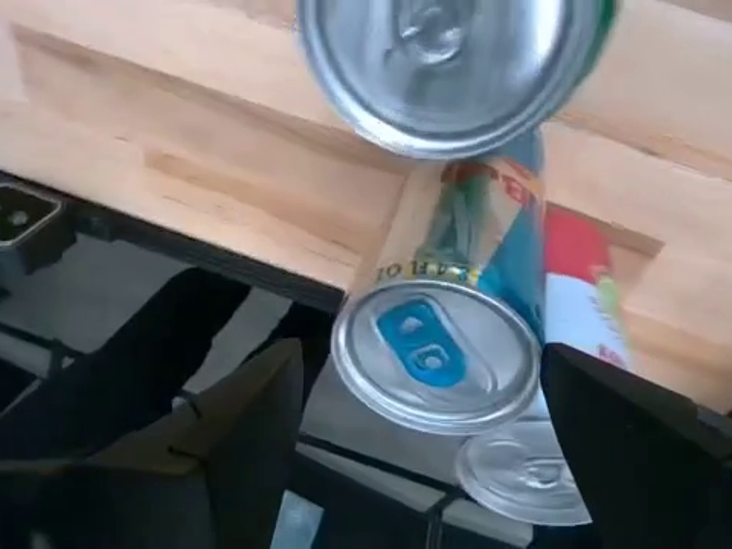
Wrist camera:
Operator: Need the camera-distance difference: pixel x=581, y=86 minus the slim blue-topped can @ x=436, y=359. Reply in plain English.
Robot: 7.8cm behind.
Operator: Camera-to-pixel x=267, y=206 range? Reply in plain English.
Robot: It's 27.8cm away.
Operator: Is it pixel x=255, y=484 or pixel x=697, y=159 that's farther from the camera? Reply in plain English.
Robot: It would be pixel x=697, y=159.
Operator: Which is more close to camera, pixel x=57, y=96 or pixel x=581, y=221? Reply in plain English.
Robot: Pixel x=581, y=221.
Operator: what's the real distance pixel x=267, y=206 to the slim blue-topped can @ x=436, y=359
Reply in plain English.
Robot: My estimate is 18.3cm.
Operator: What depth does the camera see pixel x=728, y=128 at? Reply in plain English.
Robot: Roughly 19.1cm from the viewpoint.
